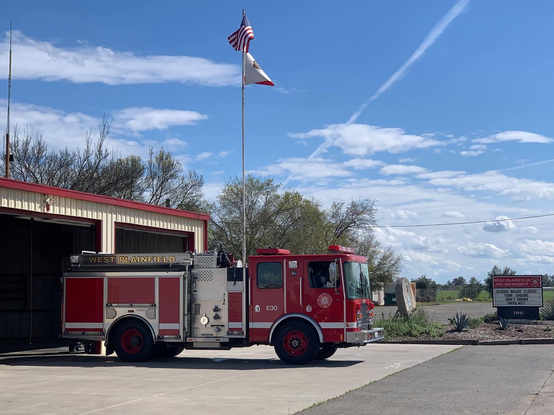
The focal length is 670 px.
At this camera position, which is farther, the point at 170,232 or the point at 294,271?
the point at 170,232

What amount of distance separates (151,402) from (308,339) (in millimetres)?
5727

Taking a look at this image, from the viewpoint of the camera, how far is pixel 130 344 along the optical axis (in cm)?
1667

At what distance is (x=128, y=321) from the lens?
16.7 meters

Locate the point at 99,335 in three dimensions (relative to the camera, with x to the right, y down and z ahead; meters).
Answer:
(-4.46, 3.21, 16.80)

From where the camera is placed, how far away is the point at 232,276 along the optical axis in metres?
16.2

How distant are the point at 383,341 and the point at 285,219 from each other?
23824 millimetres

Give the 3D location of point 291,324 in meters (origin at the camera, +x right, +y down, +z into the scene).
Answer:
(0.34, 2.73, 15.63)

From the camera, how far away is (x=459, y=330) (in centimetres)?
2249

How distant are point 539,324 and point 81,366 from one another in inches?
658

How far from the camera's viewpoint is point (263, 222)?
4425cm

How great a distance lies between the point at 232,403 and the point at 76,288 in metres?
8.23

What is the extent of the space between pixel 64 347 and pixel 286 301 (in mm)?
9613

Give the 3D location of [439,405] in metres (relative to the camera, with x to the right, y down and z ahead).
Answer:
(2.42, 2.95, 9.97)

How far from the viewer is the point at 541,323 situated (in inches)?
985

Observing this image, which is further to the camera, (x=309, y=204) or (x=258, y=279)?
(x=309, y=204)

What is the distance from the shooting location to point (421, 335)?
22.0 m

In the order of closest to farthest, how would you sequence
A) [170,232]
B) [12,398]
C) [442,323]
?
[12,398]
[170,232]
[442,323]

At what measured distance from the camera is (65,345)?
23091 millimetres

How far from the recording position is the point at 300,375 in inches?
533

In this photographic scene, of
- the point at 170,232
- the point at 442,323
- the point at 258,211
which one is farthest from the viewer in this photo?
the point at 258,211

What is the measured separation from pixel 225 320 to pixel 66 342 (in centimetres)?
994
